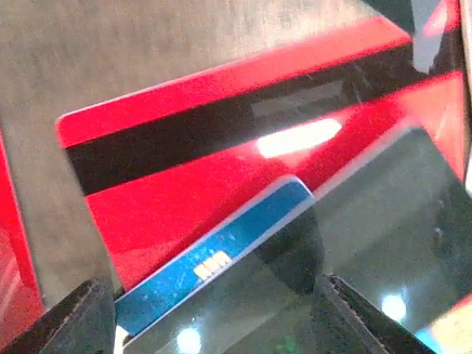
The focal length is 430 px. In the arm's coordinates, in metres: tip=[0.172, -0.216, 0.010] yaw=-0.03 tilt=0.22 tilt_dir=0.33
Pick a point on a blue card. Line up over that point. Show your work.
Blue card: at (155, 297)
Where the gripper would land: (210, 293)
Error right in the picture ≈ -0.012 m
Error up in the picture ≈ 0.000 m
Picture right, in the arm's axes = (cos(yaw), sin(yaw)) = (cos(-0.03), sin(-0.03)) = (1.000, -0.030)
Picture up, in the arm's axes = (-sin(yaw), cos(yaw)) = (0.030, 1.000)
Move = error right · picture right + error up · picture up = -0.012 · (1.000, -0.030) + 0.000 · (0.030, 1.000) = (-0.012, 0.000) m
New position = tip + move = (0.172, -0.216) + (-0.012, 0.000) = (0.160, -0.216) m
Distance to move = √((-0.012)² + 0.000²) = 0.012 m
Lined up to begin with (within 0.02 m)? 0.012 < 0.02, so yes
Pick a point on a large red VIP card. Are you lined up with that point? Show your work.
Large red VIP card: at (169, 156)
Where the gripper would land: (210, 293)
Error right in the picture ≈ -0.007 m
Error up in the picture ≈ 0.034 m
Picture right, in the arm's axes = (cos(yaw), sin(yaw)) = (cos(-0.03), sin(-0.03)) = (1.000, -0.030)
Picture up, in the arm's axes = (-sin(yaw), cos(yaw)) = (0.030, 1.000)
Move = error right · picture right + error up · picture up = -0.007 · (1.000, -0.030) + 0.034 · (0.030, 1.000) = (-0.006, 0.034) m
New position = tip + move = (0.172, -0.216) + (-0.006, 0.034) = (0.166, -0.182) m
Distance to move = √((-0.006)² + 0.034²) = 0.035 m
Lined up (within 0.02 m)? 0.035 ≥ 0.02, so no
